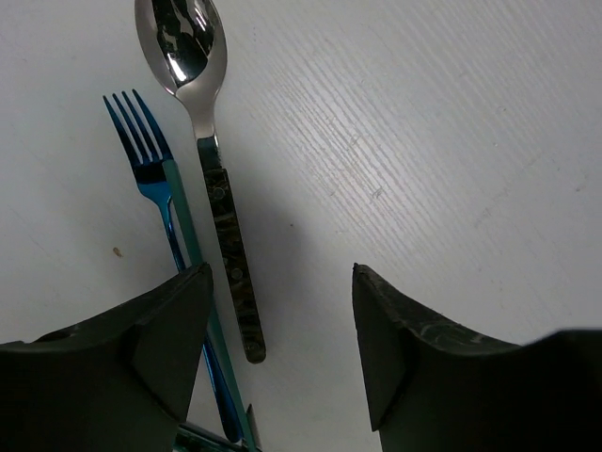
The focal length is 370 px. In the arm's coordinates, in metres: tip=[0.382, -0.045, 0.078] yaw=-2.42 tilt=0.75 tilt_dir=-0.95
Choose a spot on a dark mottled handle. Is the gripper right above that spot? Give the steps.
Dark mottled handle: at (216, 176)
Going straight down, the gripper lands at: (274, 243)
Error right in the picture ≈ -0.031 m
Error up in the picture ≈ 0.038 m
Picture right, in the arm's axes = (cos(yaw), sin(yaw)) = (cos(-2.42), sin(-2.42)) = (-0.751, -0.661)
Picture up, in the arm's axes = (-sin(yaw), cos(yaw)) = (0.661, -0.751)
Move = error right · picture right + error up · picture up = -0.031 · (-0.751, -0.661) + 0.038 · (0.661, -0.751) = (0.048, -0.008) m
Goal = tip + move = (0.382, -0.045) + (0.048, -0.008) = (0.430, -0.053) m
Length of the move = √(0.048² + (-0.008)²) = 0.049 m
Lined up (within 0.02 m)? 0.049 ≥ 0.02, so no
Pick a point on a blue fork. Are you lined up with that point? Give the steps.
Blue fork: at (147, 165)
Going straight down, the gripper lands at: (274, 243)
Error right in the picture ≈ -0.069 m
Error up in the picture ≈ 0.044 m
Picture right, in the arm's axes = (cos(yaw), sin(yaw)) = (cos(-2.42), sin(-2.42)) = (-0.751, -0.661)
Picture up, in the arm's axes = (-sin(yaw), cos(yaw)) = (0.661, -0.751)
Move = error right · picture right + error up · picture up = -0.069 · (-0.751, -0.661) + 0.044 · (0.661, -0.751) = (0.081, 0.013) m
Goal = tip + move = (0.382, -0.045) + (0.081, 0.013) = (0.463, -0.032) m
Length of the move = √(0.081² + 0.013²) = 0.082 m
Lined up (within 0.02 m)? 0.082 ≥ 0.02, so no
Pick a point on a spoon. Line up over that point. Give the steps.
Spoon: at (181, 32)
Going straight down, the gripper lands at: (274, 243)
Error right in the picture ≈ -0.044 m
Error up in the picture ≈ 0.104 m
Picture right, in the arm's axes = (cos(yaw), sin(yaw)) = (cos(-2.42), sin(-2.42)) = (-0.751, -0.661)
Picture up, in the arm's axes = (-sin(yaw), cos(yaw)) = (0.661, -0.751)
Move = error right · picture right + error up · picture up = -0.044 · (-0.751, -0.661) + 0.104 · (0.661, -0.751) = (0.102, -0.049) m
Goal = tip + move = (0.382, -0.045) + (0.102, -0.049) = (0.484, -0.094) m
Length of the move = √(0.102² + (-0.049)²) = 0.113 m
Lined up before moving (within 0.02 m)? 0.113 ≥ 0.02, so no
